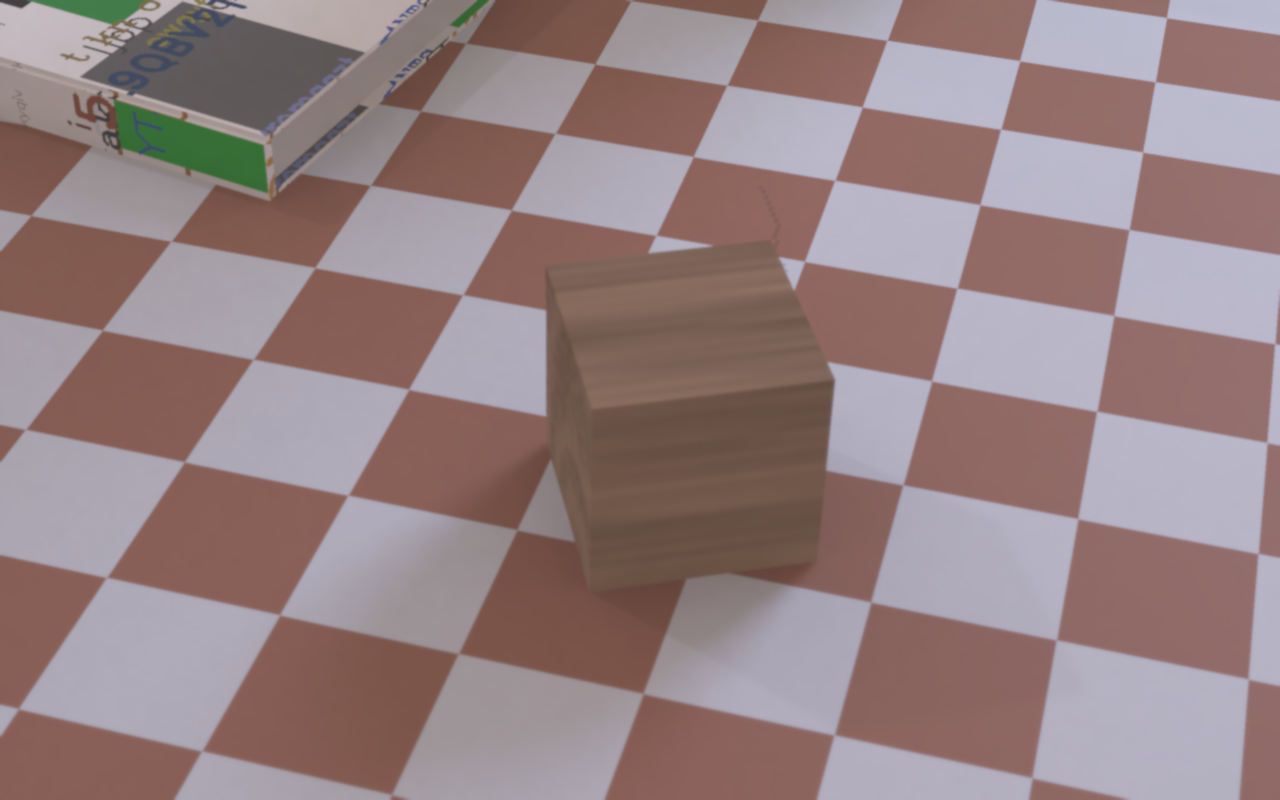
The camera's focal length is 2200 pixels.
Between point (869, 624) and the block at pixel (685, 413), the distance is 0.04m.
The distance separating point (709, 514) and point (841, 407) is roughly 0.04m.
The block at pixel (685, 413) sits 0.27m from the camera.
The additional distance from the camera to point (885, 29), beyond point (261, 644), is 0.13m.
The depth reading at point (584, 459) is 0.28m.
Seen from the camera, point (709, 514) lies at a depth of 0.29m.
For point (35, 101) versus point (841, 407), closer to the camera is point (841, 407).
